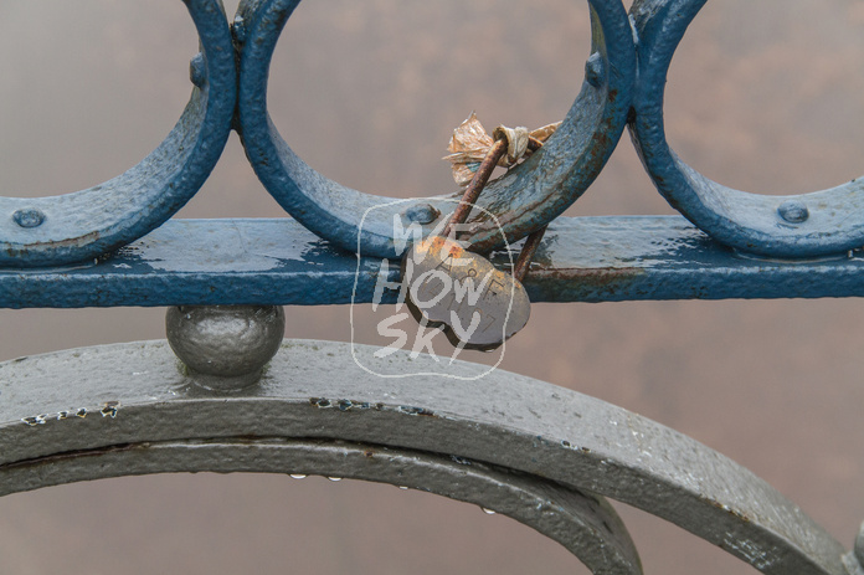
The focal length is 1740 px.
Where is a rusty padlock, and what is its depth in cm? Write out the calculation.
Location: (467, 280)
Edge pixels: (467, 347), (497, 140)
Size in the image = sqrt((497 - 467)^2 + (347 - 140)^2) = 209 px
Real size: about 8.0 cm
Distance from the camera = focal length * real size / size in the image = 1740 * 8.0 / 209 = 66.6 cm
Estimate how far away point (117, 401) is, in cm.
72.2
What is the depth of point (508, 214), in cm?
67.9
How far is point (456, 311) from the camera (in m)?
0.667
